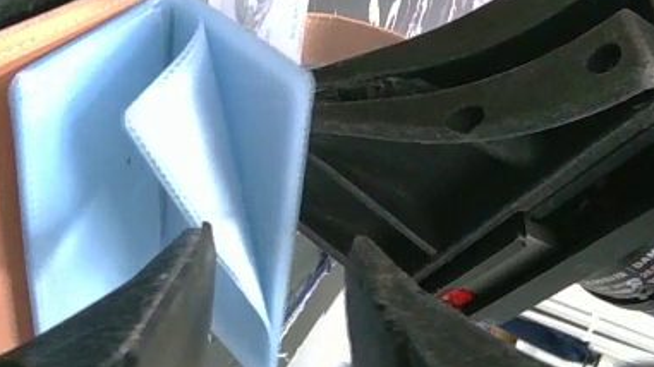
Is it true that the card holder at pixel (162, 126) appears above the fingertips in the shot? Yes.
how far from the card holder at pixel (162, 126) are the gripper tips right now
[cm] Looks like 3.6 centimeters.
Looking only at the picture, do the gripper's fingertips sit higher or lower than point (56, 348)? In the picture, the gripper's fingertips appear higher than point (56, 348).
